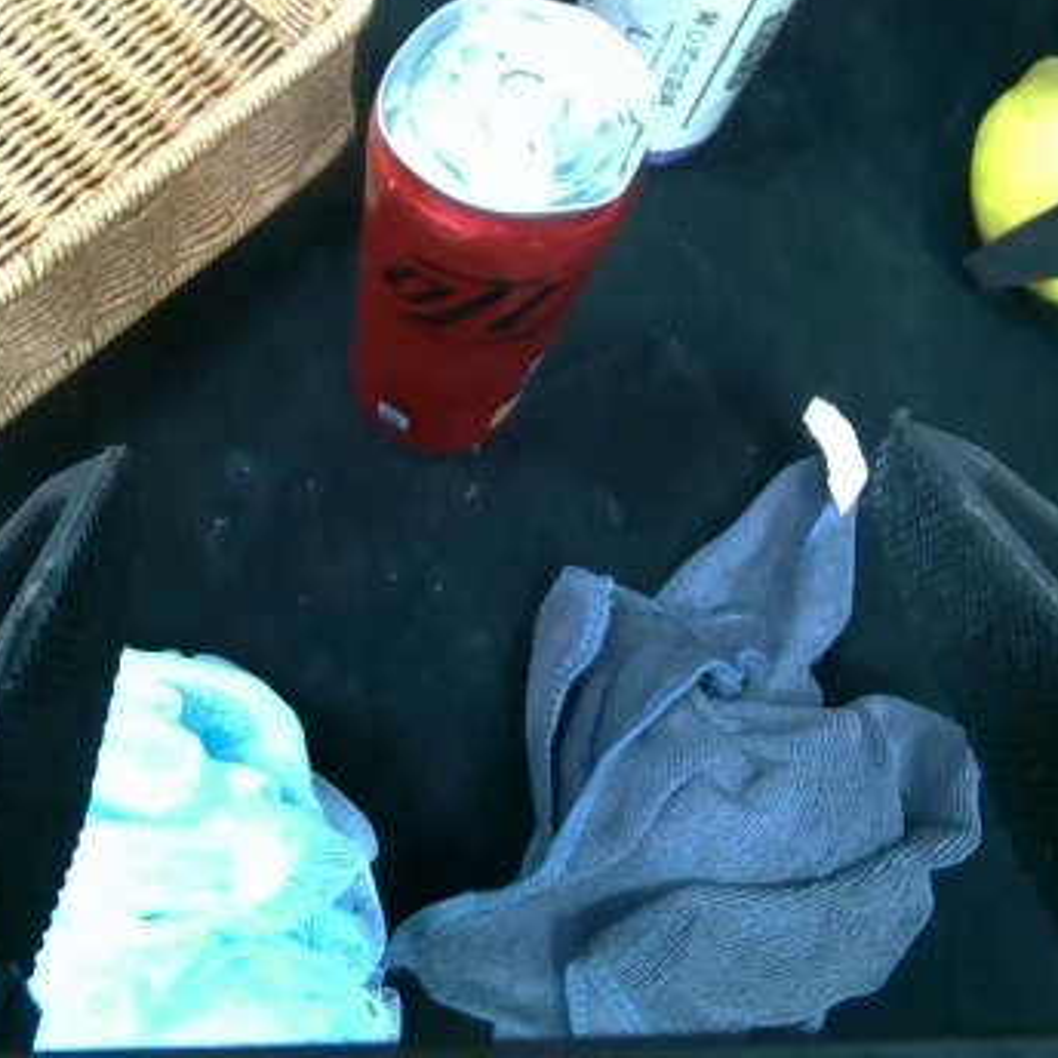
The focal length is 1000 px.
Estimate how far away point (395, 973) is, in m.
0.282
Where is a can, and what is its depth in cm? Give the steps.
Position in the image: (512, 118)
Edges: (368, 189), (597, 259)
Size in the image = sqrt((597 - 368)^2 + (259 - 189)^2) = 239 px
Physical size: about 4.9 cm
Depth = focal length * physical size / size in the image = 1000 * 4.9 / 239 = 20.5 cm
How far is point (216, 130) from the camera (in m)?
0.271
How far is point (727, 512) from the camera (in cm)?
33.0
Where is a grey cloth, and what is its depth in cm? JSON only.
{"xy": [758, 813], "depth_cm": 26.0}
